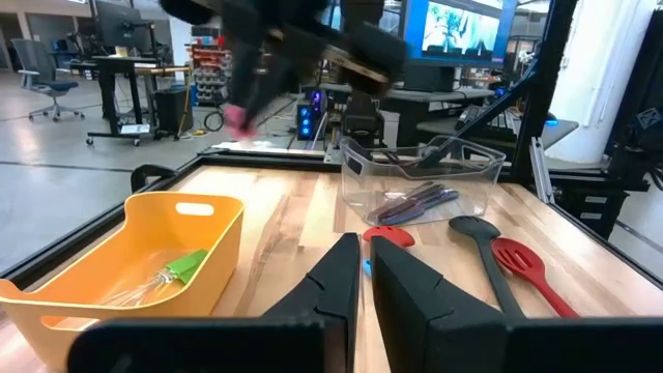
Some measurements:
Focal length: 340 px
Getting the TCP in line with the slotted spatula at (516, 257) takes 23.0 cm right and 18.0 cm down.
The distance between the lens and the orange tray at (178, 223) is 42.7 cm.
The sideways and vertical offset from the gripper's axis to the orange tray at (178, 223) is 21.0 cm left and 13.1 cm down.
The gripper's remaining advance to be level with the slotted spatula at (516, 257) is 28.8 cm.
